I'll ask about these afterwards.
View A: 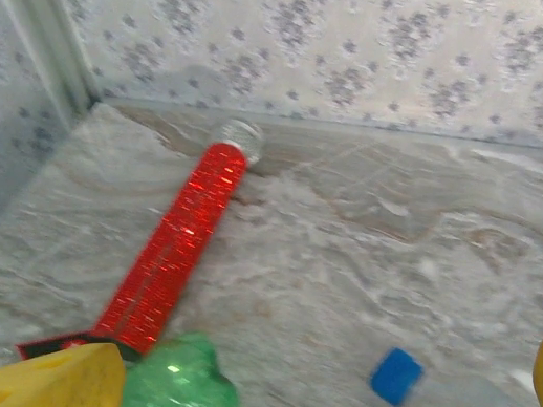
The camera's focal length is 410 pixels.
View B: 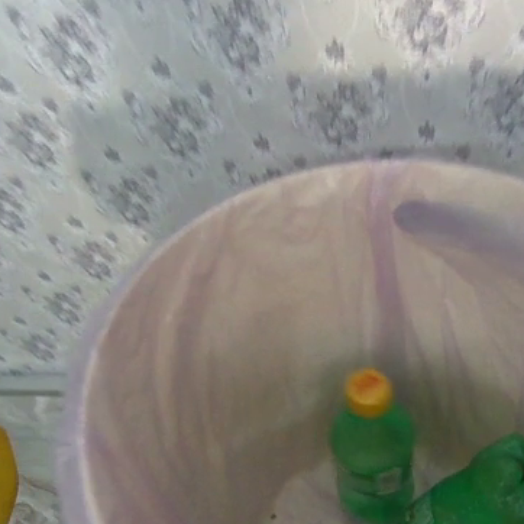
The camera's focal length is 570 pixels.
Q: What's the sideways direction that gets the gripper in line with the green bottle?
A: right
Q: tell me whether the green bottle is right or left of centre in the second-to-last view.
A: left
